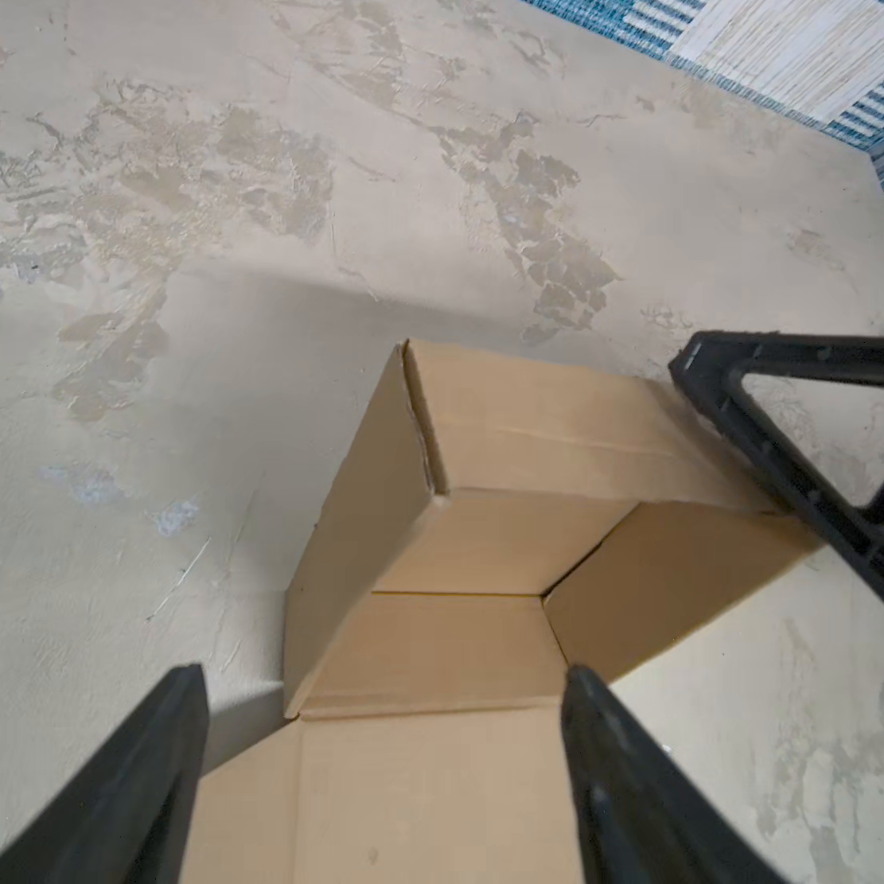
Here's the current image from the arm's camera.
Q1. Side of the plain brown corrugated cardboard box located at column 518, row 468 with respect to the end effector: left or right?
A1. right

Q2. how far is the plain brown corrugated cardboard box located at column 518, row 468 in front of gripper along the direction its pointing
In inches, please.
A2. 2.3

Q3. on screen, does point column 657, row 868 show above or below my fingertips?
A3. below

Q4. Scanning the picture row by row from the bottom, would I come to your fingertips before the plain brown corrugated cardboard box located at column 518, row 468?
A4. yes

